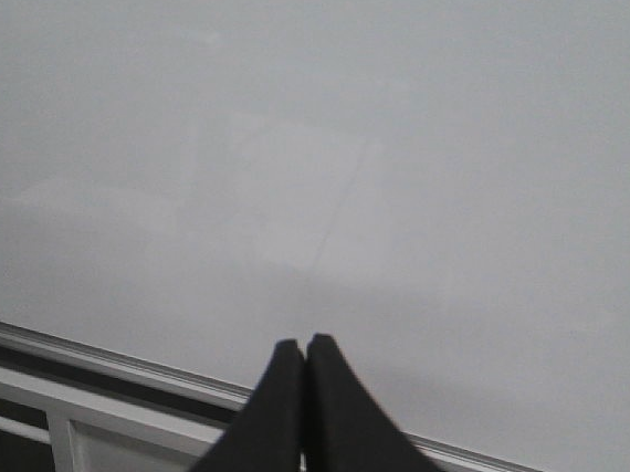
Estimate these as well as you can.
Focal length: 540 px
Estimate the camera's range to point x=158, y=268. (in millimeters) roughly 336mm
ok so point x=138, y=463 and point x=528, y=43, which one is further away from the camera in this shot point x=138, y=463
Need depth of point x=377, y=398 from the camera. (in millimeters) roughly 336mm
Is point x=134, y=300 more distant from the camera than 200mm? yes
